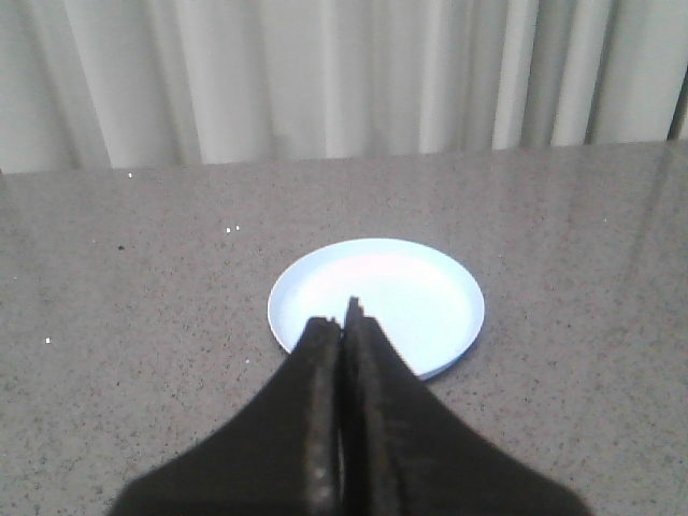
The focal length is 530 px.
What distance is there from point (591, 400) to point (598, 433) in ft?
0.09

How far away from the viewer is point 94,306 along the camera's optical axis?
49.5cm

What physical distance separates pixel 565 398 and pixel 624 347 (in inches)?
2.99

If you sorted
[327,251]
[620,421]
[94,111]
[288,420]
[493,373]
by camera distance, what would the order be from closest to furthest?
[288,420] < [620,421] < [493,373] < [327,251] < [94,111]

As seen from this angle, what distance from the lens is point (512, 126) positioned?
0.73 metres

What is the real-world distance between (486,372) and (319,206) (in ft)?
0.98

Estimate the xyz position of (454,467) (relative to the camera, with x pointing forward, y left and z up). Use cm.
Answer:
(6.5, -1.3, -2.9)

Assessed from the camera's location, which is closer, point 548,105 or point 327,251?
point 327,251

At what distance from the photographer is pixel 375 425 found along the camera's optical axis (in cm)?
7.6

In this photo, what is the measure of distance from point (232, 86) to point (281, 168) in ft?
0.41

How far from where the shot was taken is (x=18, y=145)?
734mm

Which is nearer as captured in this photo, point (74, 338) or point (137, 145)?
point (74, 338)

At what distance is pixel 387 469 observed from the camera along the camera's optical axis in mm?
68

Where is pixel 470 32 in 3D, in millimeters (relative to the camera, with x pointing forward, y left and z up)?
(676, -160, 257)

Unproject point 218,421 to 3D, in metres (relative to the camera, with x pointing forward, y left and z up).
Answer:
(0.380, 0.090, -0.134)

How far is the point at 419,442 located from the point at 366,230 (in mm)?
513

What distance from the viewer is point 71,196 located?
68.6cm

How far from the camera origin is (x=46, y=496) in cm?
33.9

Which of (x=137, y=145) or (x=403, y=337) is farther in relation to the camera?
(x=137, y=145)

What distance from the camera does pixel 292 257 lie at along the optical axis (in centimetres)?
54.7

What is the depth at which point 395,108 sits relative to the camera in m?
0.73

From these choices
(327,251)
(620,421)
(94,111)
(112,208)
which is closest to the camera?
(620,421)
